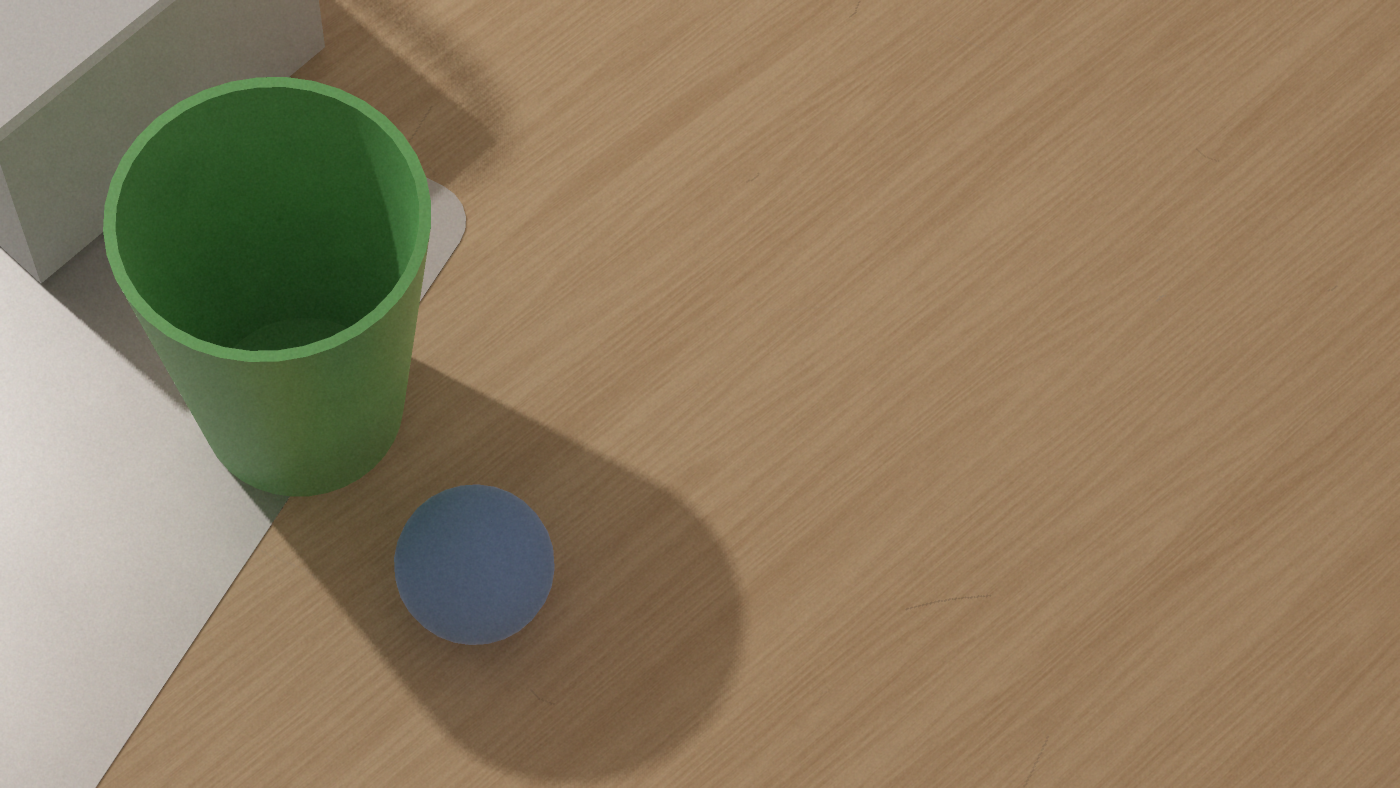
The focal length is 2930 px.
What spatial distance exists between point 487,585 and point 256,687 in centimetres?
7.5

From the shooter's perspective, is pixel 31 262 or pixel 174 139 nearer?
pixel 174 139

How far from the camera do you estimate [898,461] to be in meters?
0.83

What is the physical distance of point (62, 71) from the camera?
0.78 metres

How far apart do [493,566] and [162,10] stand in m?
0.17

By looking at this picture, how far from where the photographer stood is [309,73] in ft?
2.87

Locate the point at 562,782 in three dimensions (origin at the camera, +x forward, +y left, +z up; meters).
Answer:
(0.782, 0.037, -0.104)

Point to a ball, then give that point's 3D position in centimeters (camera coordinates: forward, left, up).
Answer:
(474, 564), at (76.4, 5.9, -4.4)

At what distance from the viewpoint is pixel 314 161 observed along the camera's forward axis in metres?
0.77

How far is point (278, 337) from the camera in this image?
831 mm

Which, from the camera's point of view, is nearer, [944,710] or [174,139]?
[174,139]

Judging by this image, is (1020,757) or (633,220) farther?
(633,220)

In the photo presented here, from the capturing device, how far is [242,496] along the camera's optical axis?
814 mm

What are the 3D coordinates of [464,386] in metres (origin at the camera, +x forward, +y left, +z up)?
(0.832, 0.067, 0.002)

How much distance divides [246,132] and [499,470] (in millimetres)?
125

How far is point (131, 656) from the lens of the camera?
792 mm

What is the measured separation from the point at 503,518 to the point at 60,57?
0.558 feet

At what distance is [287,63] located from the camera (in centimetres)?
86.4
